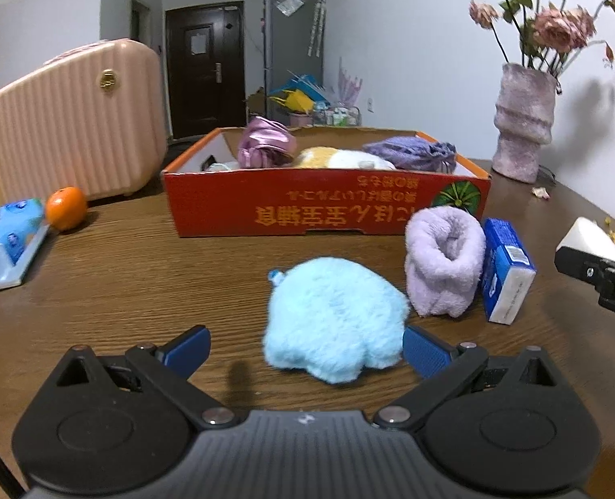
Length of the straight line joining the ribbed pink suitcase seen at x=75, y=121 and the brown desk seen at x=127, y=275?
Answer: 259 millimetres.
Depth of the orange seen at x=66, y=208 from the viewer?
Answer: 291 millimetres.
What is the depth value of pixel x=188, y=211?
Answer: 273 millimetres.
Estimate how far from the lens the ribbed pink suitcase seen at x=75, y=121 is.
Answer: 295 millimetres.
